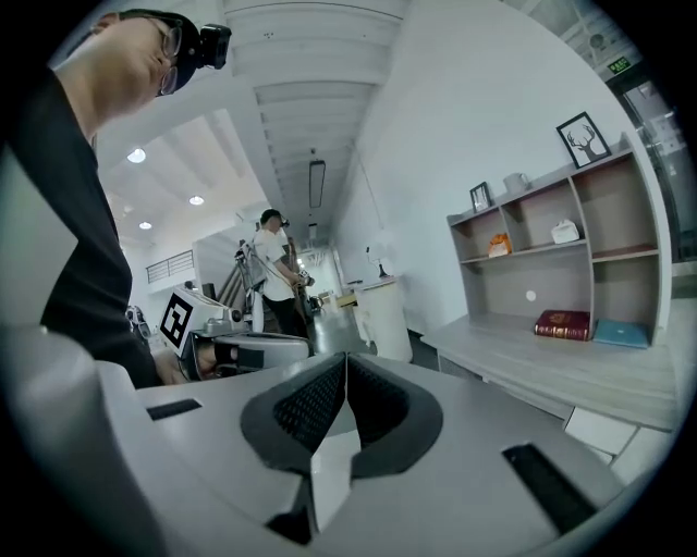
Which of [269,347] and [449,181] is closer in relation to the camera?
[269,347]

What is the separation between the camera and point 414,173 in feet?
3.635

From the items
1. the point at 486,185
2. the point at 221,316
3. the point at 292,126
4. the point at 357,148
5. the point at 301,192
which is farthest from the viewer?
the point at 301,192

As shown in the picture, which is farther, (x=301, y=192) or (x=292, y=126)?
(x=301, y=192)

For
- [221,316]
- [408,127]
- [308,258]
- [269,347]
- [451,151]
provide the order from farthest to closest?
[308,258]
[408,127]
[451,151]
[221,316]
[269,347]

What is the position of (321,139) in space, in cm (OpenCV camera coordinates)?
(-34.4, -171.8, 173.6)

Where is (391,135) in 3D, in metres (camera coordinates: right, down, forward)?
(0.378, -1.241, 1.183)

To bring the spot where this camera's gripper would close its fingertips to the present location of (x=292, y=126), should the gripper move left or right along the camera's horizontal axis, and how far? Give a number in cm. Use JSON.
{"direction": "left", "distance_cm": 62.4}

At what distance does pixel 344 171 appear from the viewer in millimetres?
2499

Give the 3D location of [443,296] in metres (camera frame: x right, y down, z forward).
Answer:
(0.728, 0.166, 1.160)

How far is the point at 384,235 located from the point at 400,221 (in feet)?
1.232

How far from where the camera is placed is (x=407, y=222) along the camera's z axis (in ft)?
4.538

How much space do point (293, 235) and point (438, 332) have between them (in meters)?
4.199

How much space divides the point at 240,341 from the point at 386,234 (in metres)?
1.830

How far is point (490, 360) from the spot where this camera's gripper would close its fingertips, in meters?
0.658

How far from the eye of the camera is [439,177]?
0.903 meters

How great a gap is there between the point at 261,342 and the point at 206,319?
86 mm

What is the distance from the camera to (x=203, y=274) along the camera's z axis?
7.476ft

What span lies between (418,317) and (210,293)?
111.95 inches

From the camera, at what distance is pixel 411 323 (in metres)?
1.730

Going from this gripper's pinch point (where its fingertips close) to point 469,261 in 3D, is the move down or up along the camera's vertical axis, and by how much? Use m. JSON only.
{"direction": "up", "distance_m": 0.121}

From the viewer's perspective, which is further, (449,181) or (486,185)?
(449,181)

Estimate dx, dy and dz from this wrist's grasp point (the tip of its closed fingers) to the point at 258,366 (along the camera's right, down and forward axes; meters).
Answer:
(-0.091, 0.046, 0.046)

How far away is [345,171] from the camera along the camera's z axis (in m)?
2.505

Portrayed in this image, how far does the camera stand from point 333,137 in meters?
1.745

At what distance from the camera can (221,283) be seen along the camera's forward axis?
271.6 cm

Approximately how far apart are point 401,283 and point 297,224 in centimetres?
331.5
